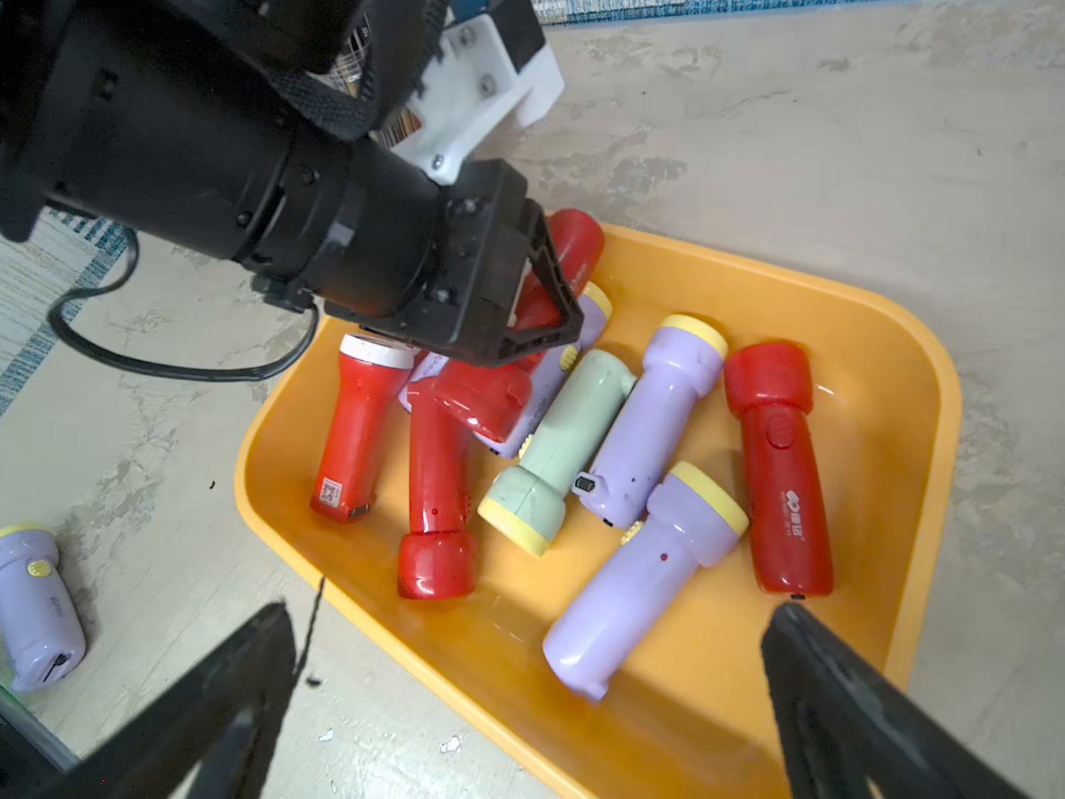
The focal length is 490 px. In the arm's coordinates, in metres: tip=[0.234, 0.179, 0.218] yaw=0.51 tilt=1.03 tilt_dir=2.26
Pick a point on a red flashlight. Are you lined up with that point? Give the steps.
Red flashlight: at (488, 398)
Where the gripper would land if lowered straight down: (638, 662)
Gap right in the picture: about -0.063 m
Gap up in the picture: about 0.117 m
Picture right, in the arm's axes = (cos(yaw), sin(yaw)) = (cos(0.51), sin(0.51)) = (0.873, 0.488)
Picture up, in the arm's axes = (-sin(yaw), cos(yaw)) = (-0.488, 0.873)
Move = gap right * picture right + gap up * picture up = -0.063 * (0.873, 0.488) + 0.117 * (-0.488, 0.873) = (-0.112, 0.071) m
New position = tip + move = (0.234, 0.179) + (-0.112, 0.071) = (0.122, 0.250) m
Distance to move = sqrt((-0.112)^2 + 0.071^2) = 0.133 m
Lined up (within 0.02 m)? 0.133 >= 0.02, so no
